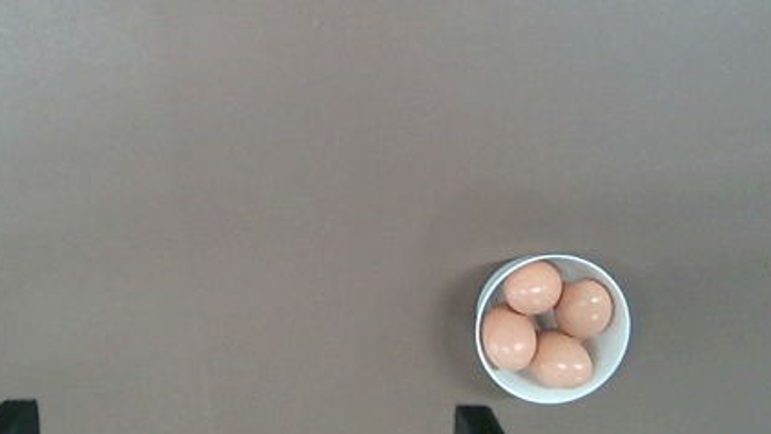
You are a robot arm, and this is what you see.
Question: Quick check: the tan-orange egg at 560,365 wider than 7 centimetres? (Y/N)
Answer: N

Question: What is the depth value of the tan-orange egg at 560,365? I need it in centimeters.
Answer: 52.5 centimetres

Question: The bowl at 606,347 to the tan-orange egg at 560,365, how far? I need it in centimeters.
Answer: 4.5 centimetres

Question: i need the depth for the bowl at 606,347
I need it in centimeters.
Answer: 54.2 centimetres

